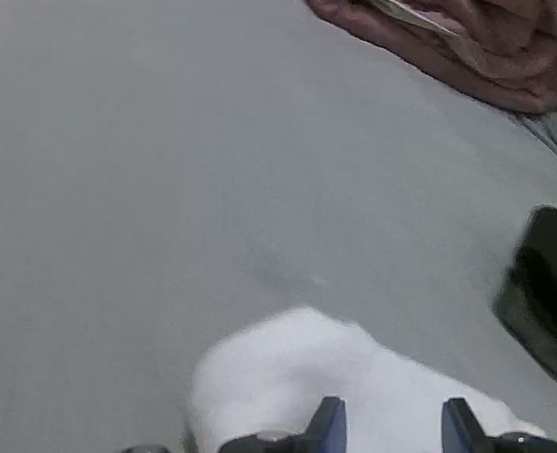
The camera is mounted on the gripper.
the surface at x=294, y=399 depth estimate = 15.8 cm
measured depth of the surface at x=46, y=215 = 20.7 cm
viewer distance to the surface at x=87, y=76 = 30.0 cm
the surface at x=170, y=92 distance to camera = 33.6 cm
